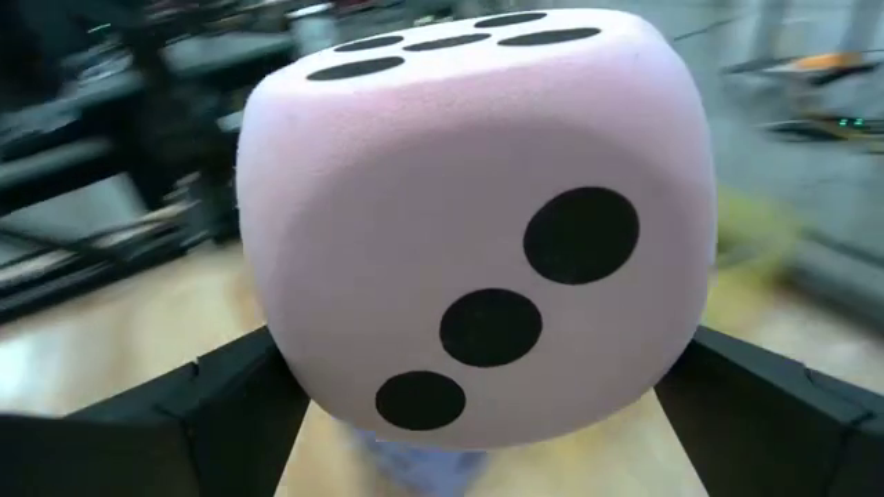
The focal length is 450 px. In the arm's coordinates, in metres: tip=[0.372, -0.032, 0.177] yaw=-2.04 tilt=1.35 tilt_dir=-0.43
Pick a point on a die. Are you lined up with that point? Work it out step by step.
Die: at (475, 220)
Where the gripper would land if lowered vertically: (486, 326)
Gap right in the picture ≈ 0.002 m
Gap up in the picture ≈ -0.026 m (measured parallel to the ground, though from here the point appears above the landing spot)
Picture right, in the arm's axes = (cos(yaw), sin(yaw)) = (cos(-2.04), sin(-2.04)) = (-0.452, -0.892)
Picture up, in the arm's axes = (-sin(yaw), cos(yaw)) = (0.892, -0.452)
Move = gap right × picture right + gap up × picture up = 0.002 × (-0.452, -0.892) + (-0.026) × (0.892, -0.452) = (-0.024, 0.010) m
Target = tip + move = (0.372, -0.032) + (-0.024, 0.010) = (0.348, -0.022) m
Length of the move = √((-0.024)² + 0.010²) = 0.026 m
Lined up (within 0.02 m)? 0.026 ≥ 0.02, so no
